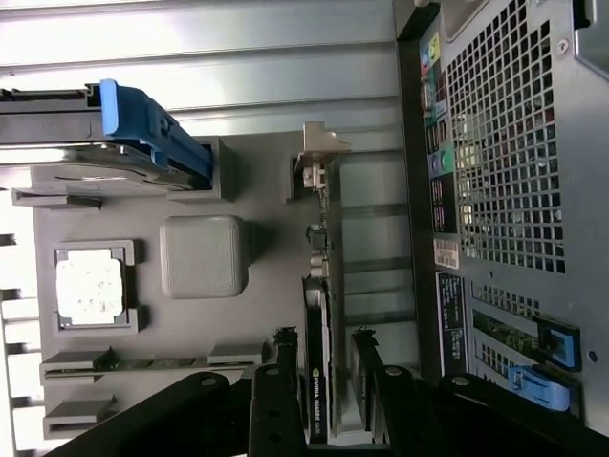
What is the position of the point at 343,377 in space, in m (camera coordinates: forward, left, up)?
(0.266, -0.028, -0.106)

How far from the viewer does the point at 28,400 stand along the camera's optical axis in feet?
0.897

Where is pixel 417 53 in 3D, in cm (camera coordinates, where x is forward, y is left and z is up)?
(25.8, -7.7, 12.0)

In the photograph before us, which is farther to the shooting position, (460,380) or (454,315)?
(454,315)

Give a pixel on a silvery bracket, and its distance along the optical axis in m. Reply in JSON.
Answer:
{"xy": [320, 152], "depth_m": 0.154}

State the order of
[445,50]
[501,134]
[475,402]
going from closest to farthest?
[475,402] < [501,134] < [445,50]

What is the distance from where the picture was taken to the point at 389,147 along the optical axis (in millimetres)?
273

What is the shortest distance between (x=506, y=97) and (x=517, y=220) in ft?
0.178

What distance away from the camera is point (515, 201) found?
165 millimetres

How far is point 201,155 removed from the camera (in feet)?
0.680

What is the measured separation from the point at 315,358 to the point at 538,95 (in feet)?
0.509

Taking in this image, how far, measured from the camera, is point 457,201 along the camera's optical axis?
8.69 inches

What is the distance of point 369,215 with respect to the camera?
27.5 cm

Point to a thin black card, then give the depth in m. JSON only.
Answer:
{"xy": [318, 333], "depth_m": 0.196}

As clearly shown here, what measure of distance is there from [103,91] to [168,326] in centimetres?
19.8

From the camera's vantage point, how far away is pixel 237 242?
0.428 feet

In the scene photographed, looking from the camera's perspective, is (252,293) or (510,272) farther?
(252,293)

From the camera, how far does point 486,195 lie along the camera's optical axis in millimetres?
190

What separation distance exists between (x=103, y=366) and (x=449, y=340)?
9.40 inches
